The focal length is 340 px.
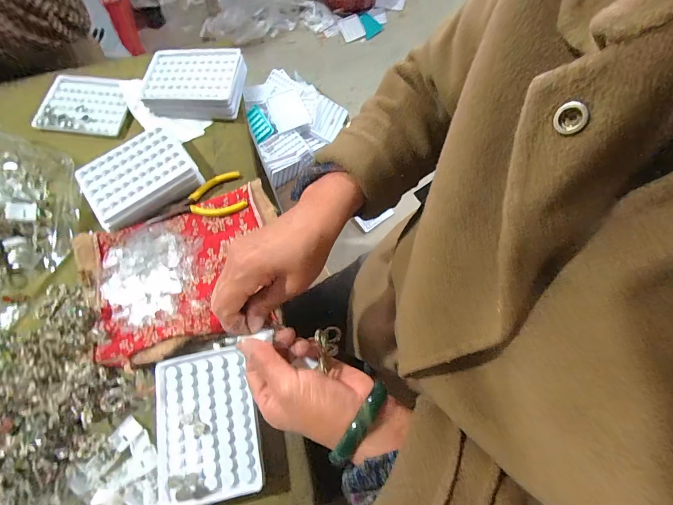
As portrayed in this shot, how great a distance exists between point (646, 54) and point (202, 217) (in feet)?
1.332

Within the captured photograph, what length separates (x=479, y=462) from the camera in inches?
8.87

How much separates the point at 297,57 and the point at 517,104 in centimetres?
155.7

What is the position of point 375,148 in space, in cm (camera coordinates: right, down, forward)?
(3.4, -9.1, 29.5)

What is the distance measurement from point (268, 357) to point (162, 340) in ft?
0.513

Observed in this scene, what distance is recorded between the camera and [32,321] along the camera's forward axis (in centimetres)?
37.5

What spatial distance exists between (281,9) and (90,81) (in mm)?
1340

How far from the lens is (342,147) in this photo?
303 millimetres

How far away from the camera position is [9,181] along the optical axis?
41.5cm

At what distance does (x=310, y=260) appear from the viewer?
27.5 centimetres

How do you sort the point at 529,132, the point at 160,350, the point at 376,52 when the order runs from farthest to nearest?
the point at 376,52 > the point at 160,350 > the point at 529,132

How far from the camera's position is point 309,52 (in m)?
1.512

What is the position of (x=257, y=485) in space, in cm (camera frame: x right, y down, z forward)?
(-7.2, 21.2, 30.7)

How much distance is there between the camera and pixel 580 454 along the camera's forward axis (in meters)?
0.159

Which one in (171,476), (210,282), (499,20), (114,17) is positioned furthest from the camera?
(114,17)

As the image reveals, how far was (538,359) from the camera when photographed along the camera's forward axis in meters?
0.177

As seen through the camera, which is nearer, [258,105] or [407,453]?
[407,453]

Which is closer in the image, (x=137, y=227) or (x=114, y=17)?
(x=137, y=227)

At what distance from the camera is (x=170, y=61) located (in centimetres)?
47.5

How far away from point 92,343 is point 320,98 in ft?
2.694

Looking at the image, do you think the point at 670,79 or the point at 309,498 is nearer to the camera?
the point at 670,79

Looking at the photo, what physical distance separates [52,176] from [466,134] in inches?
20.63

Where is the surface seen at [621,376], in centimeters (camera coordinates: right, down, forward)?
(12.0, 5.2, 14.2)
